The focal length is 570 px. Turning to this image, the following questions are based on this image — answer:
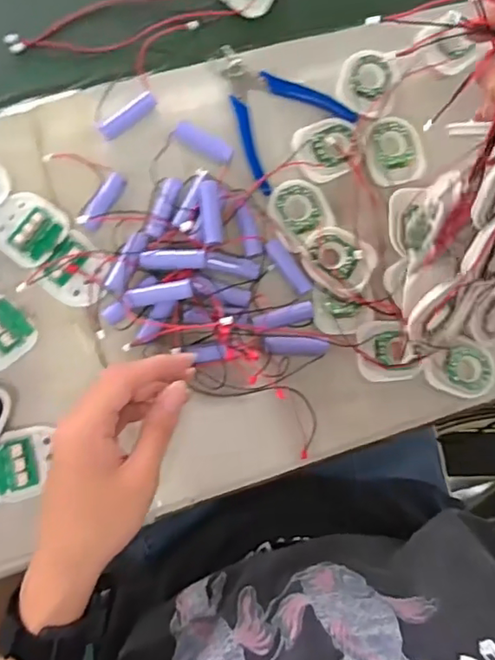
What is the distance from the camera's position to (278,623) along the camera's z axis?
0.374 metres

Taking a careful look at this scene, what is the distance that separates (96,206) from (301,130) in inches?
7.06

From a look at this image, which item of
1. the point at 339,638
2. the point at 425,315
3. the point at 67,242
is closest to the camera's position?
the point at 339,638

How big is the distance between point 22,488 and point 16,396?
0.220 feet

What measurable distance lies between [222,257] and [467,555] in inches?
10.90

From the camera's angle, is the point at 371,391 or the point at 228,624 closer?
the point at 228,624

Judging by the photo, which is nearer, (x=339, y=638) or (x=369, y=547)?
(x=339, y=638)

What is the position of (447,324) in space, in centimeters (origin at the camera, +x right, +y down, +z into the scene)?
(14.6, -0.4, 41.5)

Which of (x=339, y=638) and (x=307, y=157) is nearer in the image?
(x=339, y=638)

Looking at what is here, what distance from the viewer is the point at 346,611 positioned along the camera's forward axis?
37.2 centimetres

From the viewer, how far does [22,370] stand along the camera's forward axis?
1.439 ft

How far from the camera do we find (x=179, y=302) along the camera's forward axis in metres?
0.443

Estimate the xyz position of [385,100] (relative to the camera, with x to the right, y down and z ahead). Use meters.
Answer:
(0.116, -0.194, 0.481)

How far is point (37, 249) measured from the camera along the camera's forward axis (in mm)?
436

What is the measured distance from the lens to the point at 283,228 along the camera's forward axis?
1.504 feet

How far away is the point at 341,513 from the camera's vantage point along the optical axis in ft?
1.698

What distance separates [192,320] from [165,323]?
0.077 ft

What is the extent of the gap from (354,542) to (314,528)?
0.050 metres

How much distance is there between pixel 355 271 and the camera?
18.30 inches

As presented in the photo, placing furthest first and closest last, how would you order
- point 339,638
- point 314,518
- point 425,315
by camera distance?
point 314,518
point 425,315
point 339,638

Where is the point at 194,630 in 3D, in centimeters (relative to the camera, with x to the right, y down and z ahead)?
(-3.7, 21.1, 40.4)

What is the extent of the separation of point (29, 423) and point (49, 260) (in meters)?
0.124

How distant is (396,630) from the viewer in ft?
1.164
